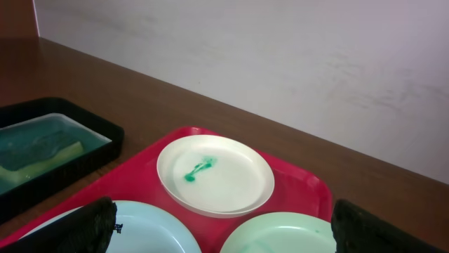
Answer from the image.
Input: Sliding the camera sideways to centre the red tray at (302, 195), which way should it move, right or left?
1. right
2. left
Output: 1
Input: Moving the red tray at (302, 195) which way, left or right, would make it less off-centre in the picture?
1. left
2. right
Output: 1
